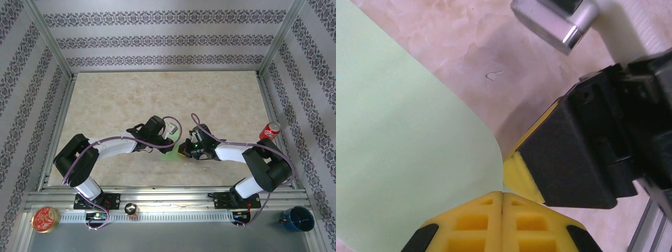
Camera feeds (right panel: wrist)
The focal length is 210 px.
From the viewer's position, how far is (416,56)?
14.8 centimetres

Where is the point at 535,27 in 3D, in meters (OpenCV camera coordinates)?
(0.019, -0.055, 0.112)

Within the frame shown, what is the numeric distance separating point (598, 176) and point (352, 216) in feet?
0.452

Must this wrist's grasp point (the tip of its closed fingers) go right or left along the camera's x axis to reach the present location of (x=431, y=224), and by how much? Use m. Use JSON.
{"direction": "left", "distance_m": 0.022}

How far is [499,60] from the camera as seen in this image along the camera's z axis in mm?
175

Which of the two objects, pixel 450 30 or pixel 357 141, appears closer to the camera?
pixel 357 141

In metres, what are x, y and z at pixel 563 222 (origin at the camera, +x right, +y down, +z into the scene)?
(0.020, 0.030, 0.066)

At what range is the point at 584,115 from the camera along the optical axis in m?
0.102

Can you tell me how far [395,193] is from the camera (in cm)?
12.9

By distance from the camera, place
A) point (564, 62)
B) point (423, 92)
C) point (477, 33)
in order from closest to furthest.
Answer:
point (423, 92), point (477, 33), point (564, 62)

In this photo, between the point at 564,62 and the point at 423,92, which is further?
the point at 564,62

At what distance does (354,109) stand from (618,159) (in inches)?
6.01

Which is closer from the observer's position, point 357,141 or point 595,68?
point 357,141

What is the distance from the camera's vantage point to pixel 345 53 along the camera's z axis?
0.425ft

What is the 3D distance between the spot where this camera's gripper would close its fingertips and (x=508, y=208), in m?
0.020

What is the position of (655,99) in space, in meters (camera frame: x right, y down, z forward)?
(0.054, -0.010, 0.072)

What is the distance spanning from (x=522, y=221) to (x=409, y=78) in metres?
0.121

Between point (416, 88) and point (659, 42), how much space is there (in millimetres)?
139

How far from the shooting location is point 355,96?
129 mm

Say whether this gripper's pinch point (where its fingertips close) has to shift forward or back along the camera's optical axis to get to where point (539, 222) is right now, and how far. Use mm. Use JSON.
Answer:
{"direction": "back", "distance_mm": 22}

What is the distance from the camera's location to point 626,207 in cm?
21.4

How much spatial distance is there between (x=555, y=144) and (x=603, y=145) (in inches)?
0.93

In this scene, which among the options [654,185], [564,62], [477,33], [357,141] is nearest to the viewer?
[654,185]

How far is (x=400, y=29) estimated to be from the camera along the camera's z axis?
5.73 inches

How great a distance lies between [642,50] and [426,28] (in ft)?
0.459

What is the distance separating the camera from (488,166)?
0.515ft

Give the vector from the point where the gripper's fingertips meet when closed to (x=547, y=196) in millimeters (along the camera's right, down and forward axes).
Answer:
(24, 3, 18)
